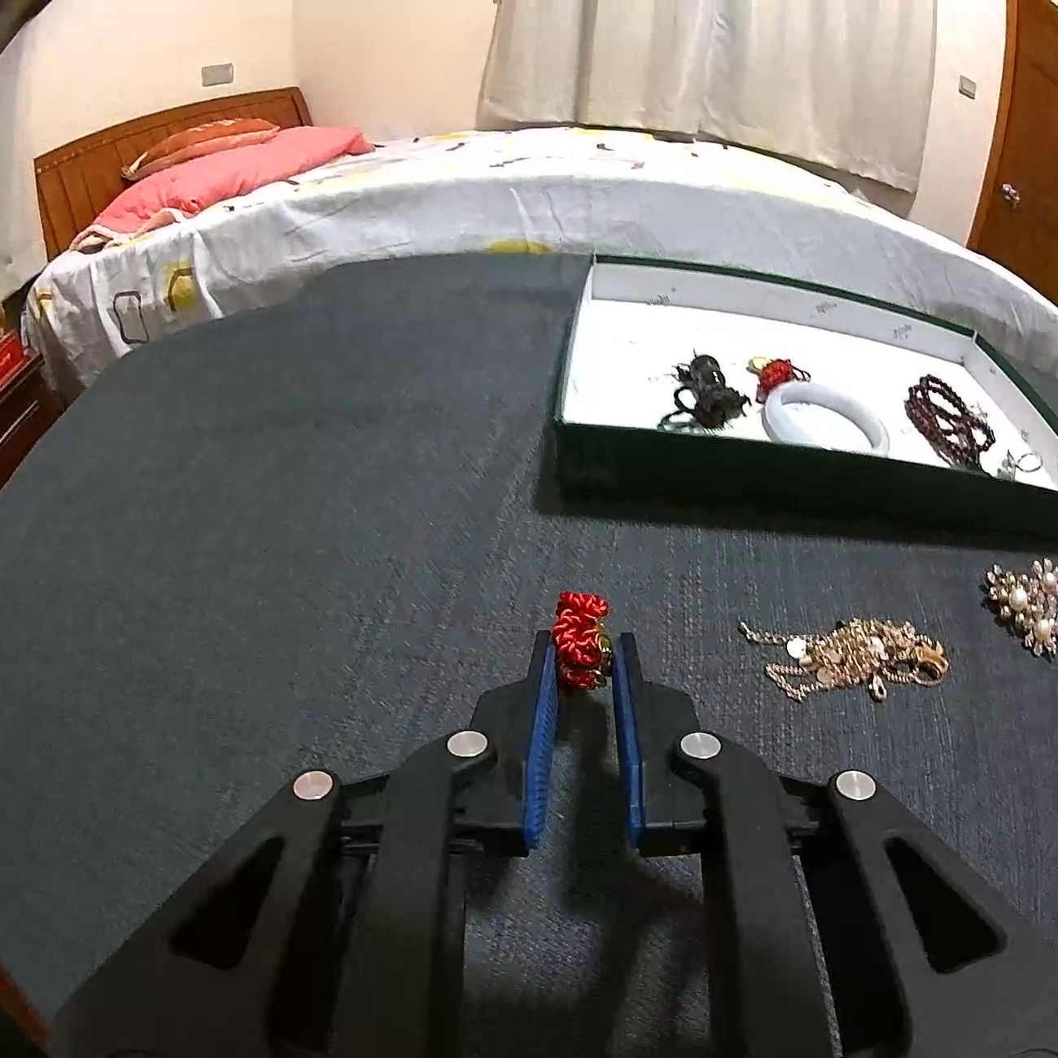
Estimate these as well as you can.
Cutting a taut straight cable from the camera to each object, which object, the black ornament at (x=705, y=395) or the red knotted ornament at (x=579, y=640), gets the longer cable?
the black ornament

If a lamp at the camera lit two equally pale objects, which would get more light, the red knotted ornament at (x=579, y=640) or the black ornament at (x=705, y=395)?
the red knotted ornament

